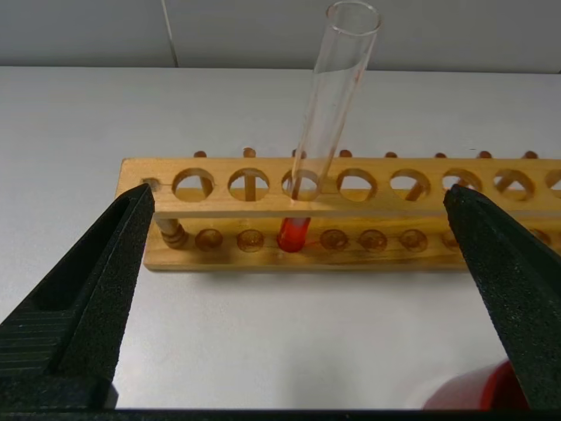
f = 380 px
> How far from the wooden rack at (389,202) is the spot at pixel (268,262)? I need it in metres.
0.098 metres.
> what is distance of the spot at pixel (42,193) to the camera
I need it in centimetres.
30.1 centimetres.
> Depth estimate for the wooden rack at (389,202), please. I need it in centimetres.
20.3 centimetres.
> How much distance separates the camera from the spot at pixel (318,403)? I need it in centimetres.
23.1 centimetres.
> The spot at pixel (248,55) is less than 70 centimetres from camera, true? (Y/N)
Y.
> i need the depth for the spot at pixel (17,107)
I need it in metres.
0.349 metres.
